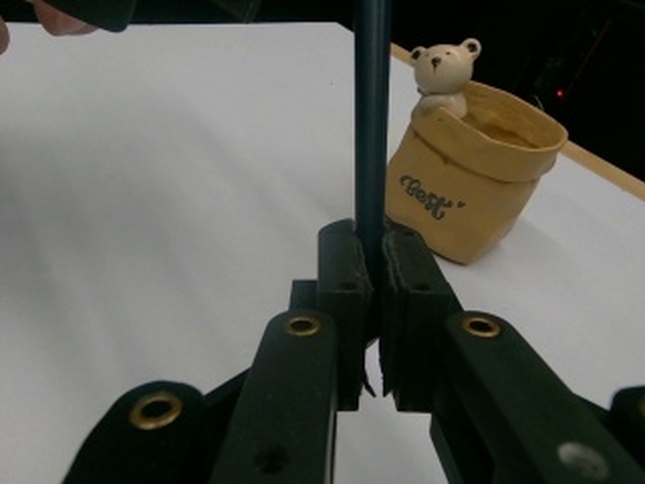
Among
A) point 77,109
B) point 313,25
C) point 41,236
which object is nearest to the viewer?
point 41,236

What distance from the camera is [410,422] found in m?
0.171

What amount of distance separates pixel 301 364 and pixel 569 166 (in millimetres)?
395

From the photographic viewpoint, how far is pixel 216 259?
0.218 m

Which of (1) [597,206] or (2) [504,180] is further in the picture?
(1) [597,206]

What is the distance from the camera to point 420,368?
0.254 feet

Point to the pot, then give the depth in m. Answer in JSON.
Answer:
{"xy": [470, 176], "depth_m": 0.215}

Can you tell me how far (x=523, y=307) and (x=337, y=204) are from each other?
4.75 inches

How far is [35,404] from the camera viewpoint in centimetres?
15.1

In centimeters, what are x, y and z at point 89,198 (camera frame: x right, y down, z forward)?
(-12.4, -2.3, 23.4)

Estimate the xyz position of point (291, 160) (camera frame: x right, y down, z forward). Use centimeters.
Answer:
(-2.1, -5.6, 30.1)

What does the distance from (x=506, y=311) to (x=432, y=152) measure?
0.302 ft

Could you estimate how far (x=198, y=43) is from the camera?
16.87 inches

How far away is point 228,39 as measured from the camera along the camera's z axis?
451mm

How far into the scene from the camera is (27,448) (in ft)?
0.462

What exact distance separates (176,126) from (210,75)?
0.095m

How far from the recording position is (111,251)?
0.685 feet

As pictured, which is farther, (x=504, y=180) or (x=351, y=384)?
(x=504, y=180)
